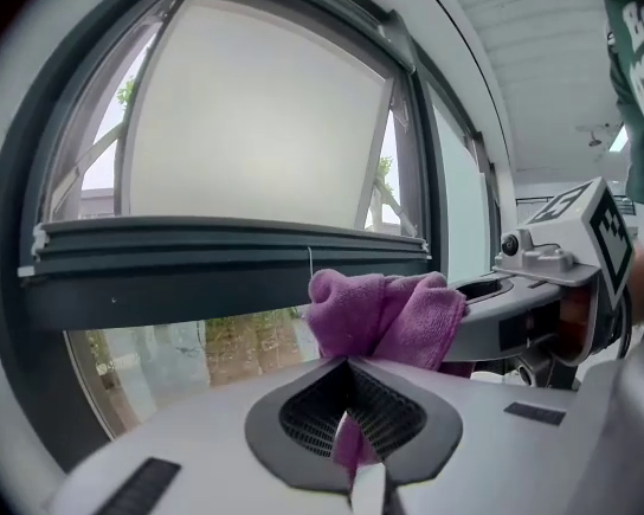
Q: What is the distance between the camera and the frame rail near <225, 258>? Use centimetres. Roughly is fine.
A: 24 cm
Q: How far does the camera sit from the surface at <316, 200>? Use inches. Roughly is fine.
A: 22 in
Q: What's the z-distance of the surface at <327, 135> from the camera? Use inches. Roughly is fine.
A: 21 in
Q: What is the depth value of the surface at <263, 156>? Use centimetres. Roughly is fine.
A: 47 cm
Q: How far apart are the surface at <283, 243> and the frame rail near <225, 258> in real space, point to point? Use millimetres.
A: 88 mm
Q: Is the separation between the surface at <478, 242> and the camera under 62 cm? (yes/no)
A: no
